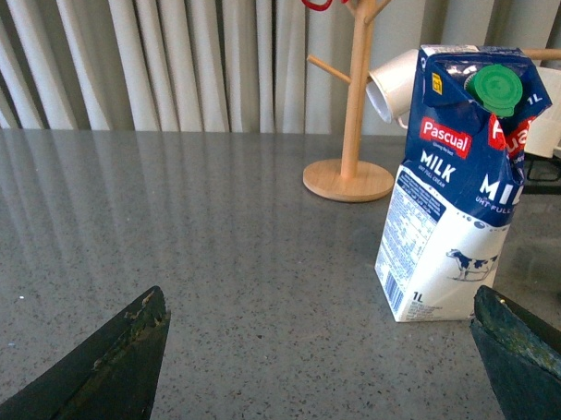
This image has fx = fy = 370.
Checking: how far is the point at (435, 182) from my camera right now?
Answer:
25.6 cm
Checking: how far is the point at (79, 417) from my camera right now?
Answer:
6.2 cm
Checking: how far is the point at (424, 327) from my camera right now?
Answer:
29.4 cm
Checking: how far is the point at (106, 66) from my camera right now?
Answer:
70.4 cm
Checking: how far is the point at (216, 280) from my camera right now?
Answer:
34.3 cm
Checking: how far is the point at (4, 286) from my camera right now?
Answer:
32.8 cm
